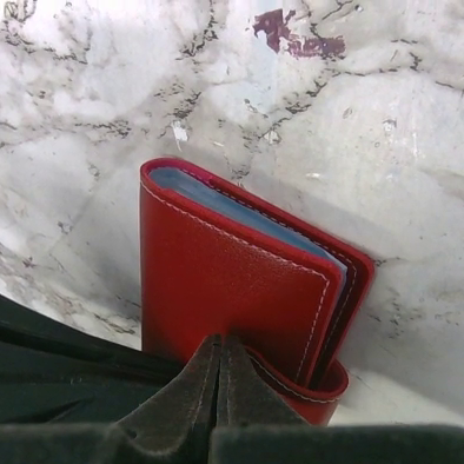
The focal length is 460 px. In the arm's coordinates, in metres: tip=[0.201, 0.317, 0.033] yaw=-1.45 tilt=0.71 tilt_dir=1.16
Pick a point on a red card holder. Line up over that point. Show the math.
Red card holder: pixel (218, 276)
Spot straight below the gripper: (263, 316)
Gap right in the picture: about -0.002 m
Gap up in the picture: about 0.024 m
Picture right, in the arm's axes = (cos(yaw), sin(yaw)) = (cos(-1.45), sin(-1.45)) = (0.121, -0.993)
Picture up, in the arm's axes = (-sin(yaw), cos(yaw)) = (0.993, 0.121)
Move = gap right * picture right + gap up * picture up = -0.002 * (0.121, -0.993) + 0.024 * (0.993, 0.121) = (0.024, 0.005) m
Target = tip + move = (0.201, 0.317) + (0.024, 0.005) = (0.225, 0.322) m
Distance to move = sqrt(0.024^2 + 0.005^2) = 0.025 m
Lined up already (within 0.02 m)? 0.025 >= 0.02, so no
